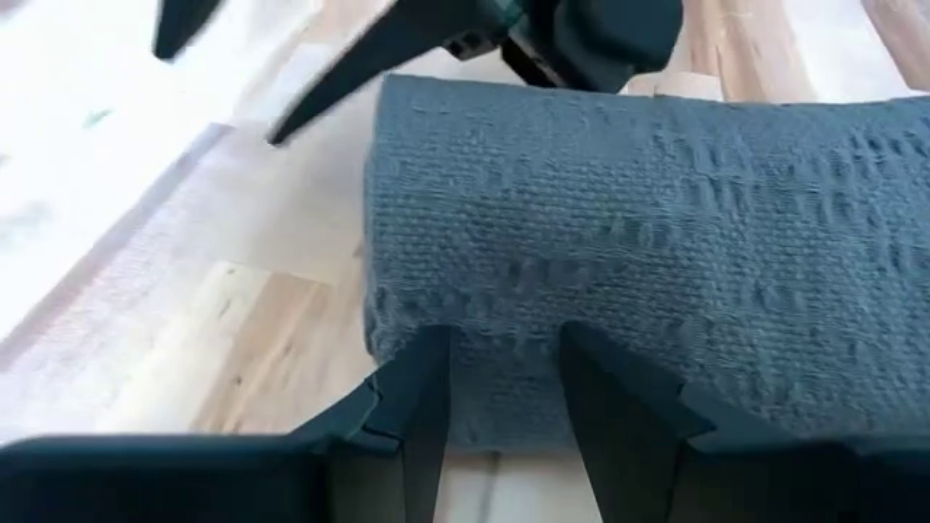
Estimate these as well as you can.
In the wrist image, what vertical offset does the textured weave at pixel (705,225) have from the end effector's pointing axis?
Just 2.9 cm up.
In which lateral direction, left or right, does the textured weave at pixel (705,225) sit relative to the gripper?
right
